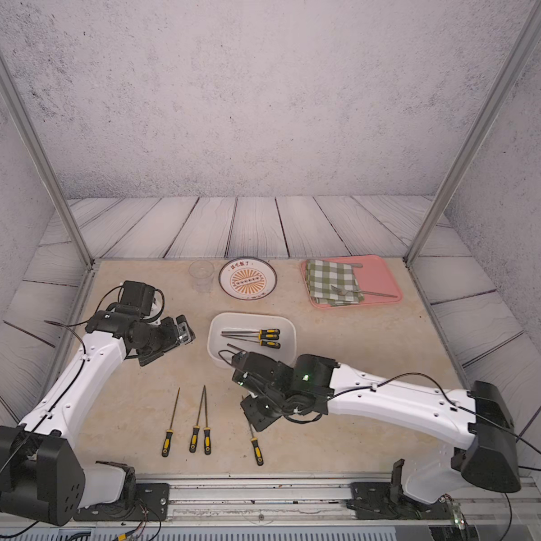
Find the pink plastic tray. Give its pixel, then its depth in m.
(377, 283), 1.161 m
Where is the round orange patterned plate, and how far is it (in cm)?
(246, 277), 117.9 cm
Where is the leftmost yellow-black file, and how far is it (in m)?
(167, 446), 0.820 m
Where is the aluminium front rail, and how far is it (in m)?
(282, 503), 0.759 m
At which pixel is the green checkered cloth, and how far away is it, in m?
(321, 276), 1.167 m
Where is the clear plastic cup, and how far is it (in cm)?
(201, 272), 114.9 cm
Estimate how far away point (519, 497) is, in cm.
75.8
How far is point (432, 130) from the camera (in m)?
0.922
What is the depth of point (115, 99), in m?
0.862
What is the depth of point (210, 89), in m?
0.849
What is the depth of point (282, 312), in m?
1.093
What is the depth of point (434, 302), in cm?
113.8
